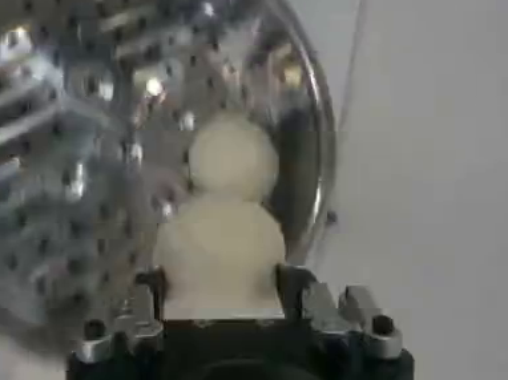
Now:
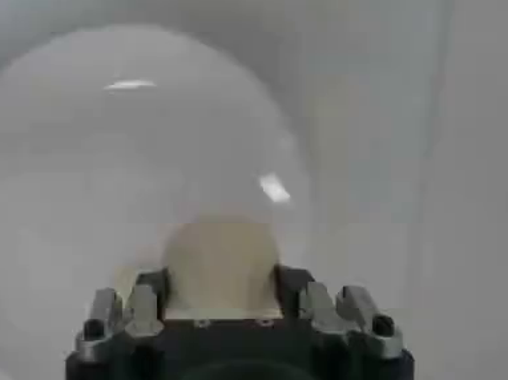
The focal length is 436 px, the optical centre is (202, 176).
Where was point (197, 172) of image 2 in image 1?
out of view
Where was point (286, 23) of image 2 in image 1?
hidden
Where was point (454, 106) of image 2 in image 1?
out of view
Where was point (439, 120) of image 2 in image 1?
out of view
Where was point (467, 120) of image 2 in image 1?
out of view
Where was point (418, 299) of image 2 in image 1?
out of view
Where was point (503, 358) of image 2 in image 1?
out of view
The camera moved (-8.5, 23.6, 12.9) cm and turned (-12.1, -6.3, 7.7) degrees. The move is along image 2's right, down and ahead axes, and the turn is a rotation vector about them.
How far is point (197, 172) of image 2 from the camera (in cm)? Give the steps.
Same point in image 1: out of view, so can't triangulate
Depth: about 35.9 cm
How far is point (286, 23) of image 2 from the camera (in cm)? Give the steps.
Same point in image 1: hidden, so can't triangulate
Depth: about 37.3 cm
